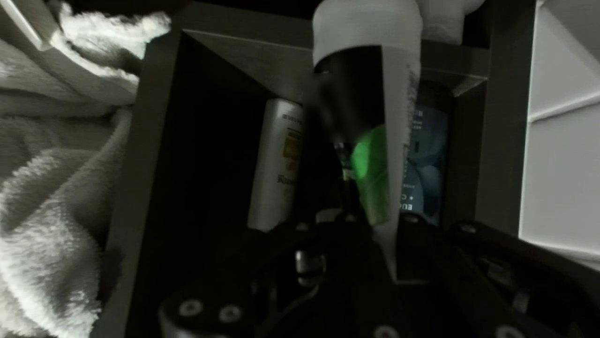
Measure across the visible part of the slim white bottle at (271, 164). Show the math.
Real size ≈ 3.7 cm
Opposite edges: (256, 162), (298, 168)
Size in pixels = √((298 − 256)² + (168 − 162)²) = 42 px
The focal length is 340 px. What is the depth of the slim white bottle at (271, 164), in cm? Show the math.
Depth = focal length × real size ÷ size in pixels = 340 × 3.7 ÷ 42 = 30.0 cm
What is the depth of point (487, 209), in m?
0.198
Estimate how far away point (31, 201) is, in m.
0.179
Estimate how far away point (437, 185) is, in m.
0.221
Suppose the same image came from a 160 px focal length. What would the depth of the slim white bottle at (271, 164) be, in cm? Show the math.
Depth = focal length × real size ÷ size in pixels = 160 × 3.7 ÷ 42 = 14.1 cm
